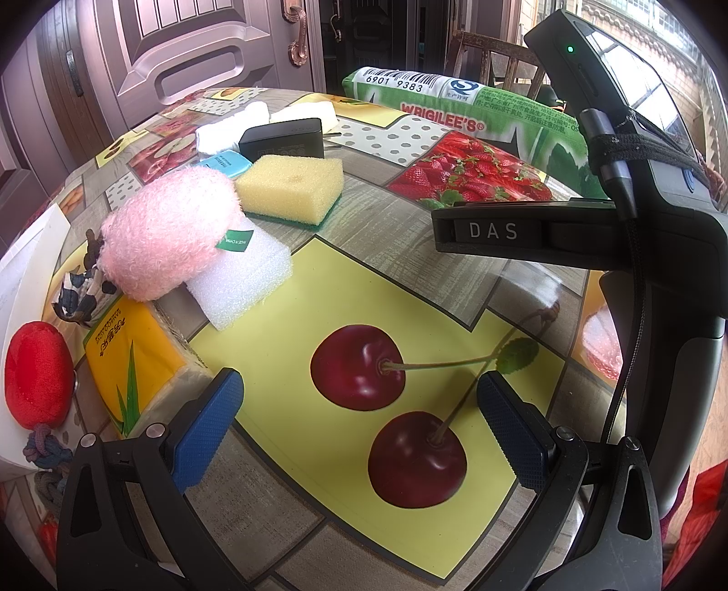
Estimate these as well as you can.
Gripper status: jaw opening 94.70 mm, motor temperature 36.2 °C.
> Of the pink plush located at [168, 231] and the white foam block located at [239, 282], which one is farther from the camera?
The white foam block.
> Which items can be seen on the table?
The table holds a fluffy pink object, a yellow sponge, white foam, a small black box, a yellow packet, a green package and a red plush item, among other things.
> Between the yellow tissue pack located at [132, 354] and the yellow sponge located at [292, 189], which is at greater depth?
The yellow sponge.
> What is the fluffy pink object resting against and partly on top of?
The fluffy pink object is resting on a white foam block.
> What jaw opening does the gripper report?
The gripper reports a jaw opening of 94.70 mm.
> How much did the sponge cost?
The photo can't tell.
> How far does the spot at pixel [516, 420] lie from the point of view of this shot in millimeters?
71 millimeters.
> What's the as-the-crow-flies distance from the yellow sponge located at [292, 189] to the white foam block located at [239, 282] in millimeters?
61 millimeters.
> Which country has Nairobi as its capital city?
Nairobi is the capital of Kenya.
